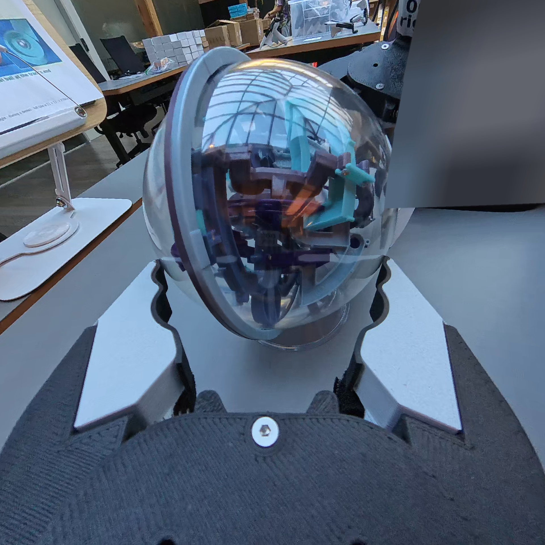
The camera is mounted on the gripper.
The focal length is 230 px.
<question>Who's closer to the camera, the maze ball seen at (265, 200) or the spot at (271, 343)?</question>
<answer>the maze ball seen at (265, 200)</answer>
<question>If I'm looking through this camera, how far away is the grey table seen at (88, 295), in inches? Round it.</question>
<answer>11 inches</answer>
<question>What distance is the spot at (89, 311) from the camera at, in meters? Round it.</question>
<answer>0.25 meters</answer>
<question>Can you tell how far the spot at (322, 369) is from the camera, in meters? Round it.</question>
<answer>0.18 meters</answer>
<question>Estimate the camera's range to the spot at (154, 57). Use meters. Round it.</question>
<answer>2.48 meters</answer>
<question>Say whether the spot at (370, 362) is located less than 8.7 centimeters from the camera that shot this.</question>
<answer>yes</answer>
